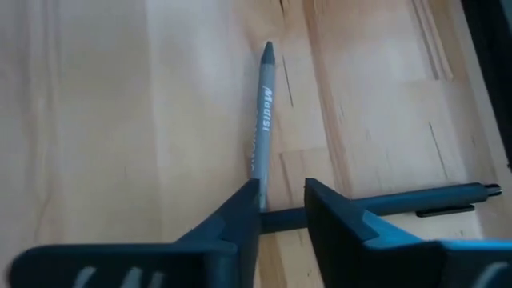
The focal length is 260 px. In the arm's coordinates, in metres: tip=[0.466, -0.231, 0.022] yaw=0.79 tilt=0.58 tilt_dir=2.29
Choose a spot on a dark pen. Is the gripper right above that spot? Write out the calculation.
Dark pen: at (433, 197)
Where the gripper would land: (279, 190)
Gap right in the picture: about 0.076 m
Gap up in the picture: about -0.003 m
Picture right, in the arm's axes = (cos(yaw), sin(yaw)) = (cos(0.79), sin(0.79)) = (0.704, 0.710)
Picture up, in the arm's axes = (-sin(yaw), cos(yaw)) = (-0.710, 0.704)
Move = gap right * picture right + gap up * picture up = 0.076 * (0.704, 0.710) + (-0.003) * (-0.710, 0.704) = (0.056, 0.052) m
Goal = tip + move = (0.466, -0.231) + (0.056, 0.052) = (0.522, -0.179) m
Length of the move = sqrt(0.056^2 + 0.052^2) = 0.076 m
Lined up (within 0.02 m)? 0.076 >= 0.02, so no
